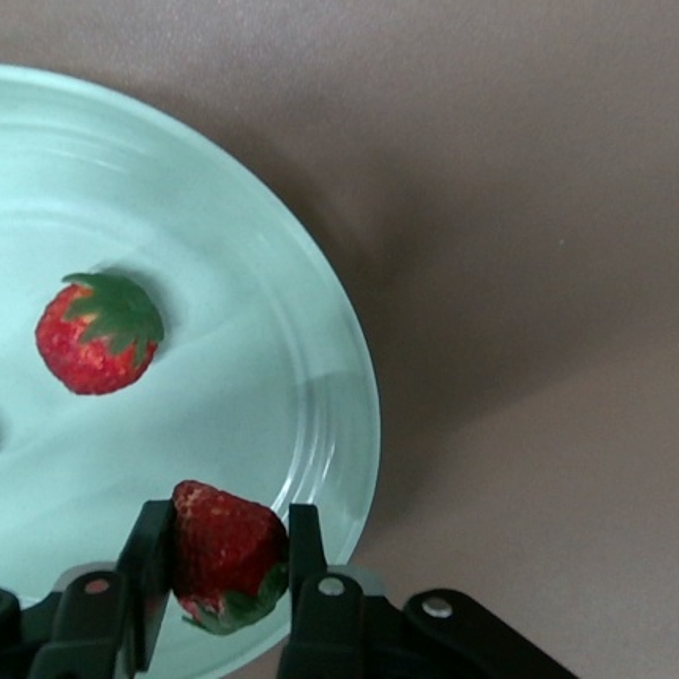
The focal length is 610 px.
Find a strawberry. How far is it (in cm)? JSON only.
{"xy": [228, 580], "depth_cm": 14.0}
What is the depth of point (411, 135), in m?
0.163
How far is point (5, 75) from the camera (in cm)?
13.5
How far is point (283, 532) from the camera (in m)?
0.148
